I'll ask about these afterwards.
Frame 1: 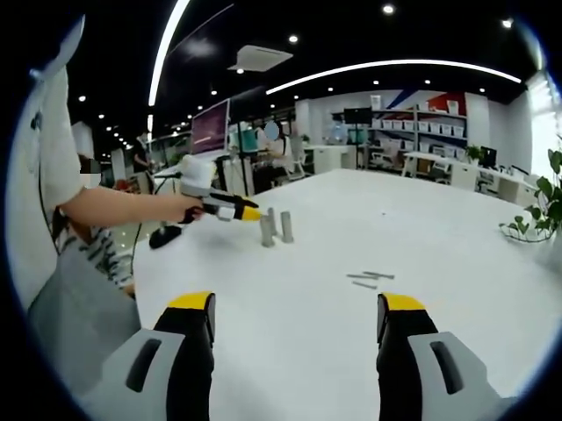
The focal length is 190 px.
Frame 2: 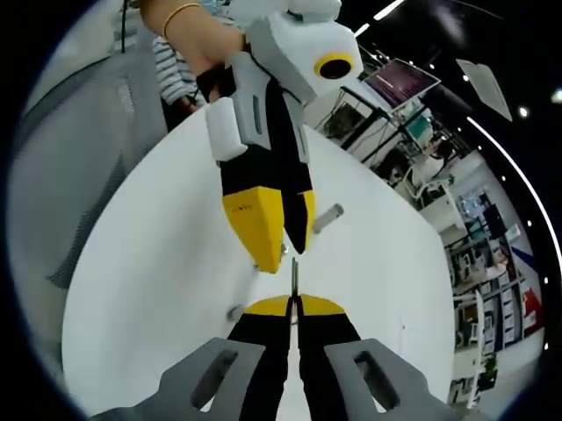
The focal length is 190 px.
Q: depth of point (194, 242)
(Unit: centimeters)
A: Roughly 19.9 cm.
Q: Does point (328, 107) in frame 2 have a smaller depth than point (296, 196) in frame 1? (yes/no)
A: No.
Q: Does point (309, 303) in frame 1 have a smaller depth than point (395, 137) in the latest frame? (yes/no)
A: Yes.
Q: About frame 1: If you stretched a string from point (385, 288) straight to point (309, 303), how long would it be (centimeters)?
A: Roughly 11.8 cm.
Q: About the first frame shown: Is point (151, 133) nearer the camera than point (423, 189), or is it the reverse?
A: Point (423, 189).
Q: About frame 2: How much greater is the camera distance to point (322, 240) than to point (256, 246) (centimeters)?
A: Roughly 21.3 cm.
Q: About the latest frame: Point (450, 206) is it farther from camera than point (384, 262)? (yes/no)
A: Yes.
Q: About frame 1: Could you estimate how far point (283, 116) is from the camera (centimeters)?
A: Roughly 595.3 cm.
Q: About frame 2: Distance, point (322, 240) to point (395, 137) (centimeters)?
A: Roughly 195.9 cm.
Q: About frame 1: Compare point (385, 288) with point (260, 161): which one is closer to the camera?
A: Point (385, 288).
